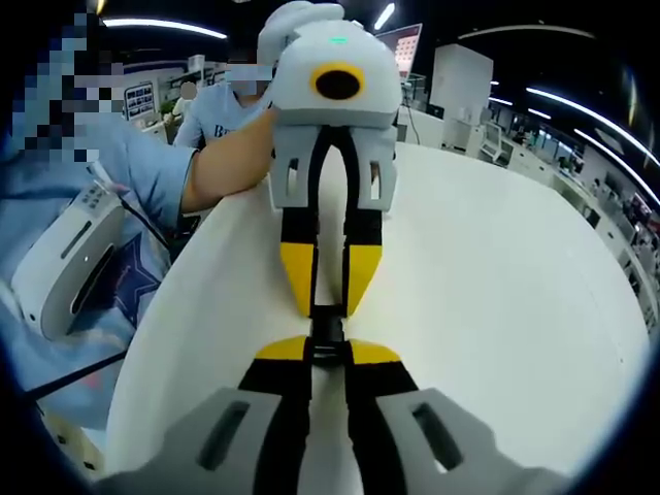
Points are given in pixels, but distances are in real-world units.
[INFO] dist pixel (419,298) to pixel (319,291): 3 in
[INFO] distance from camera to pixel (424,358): 5 in
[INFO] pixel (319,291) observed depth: 6 in
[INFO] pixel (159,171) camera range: 9 in
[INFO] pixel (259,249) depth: 8 in
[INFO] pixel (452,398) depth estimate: 4 in
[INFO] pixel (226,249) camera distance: 8 in
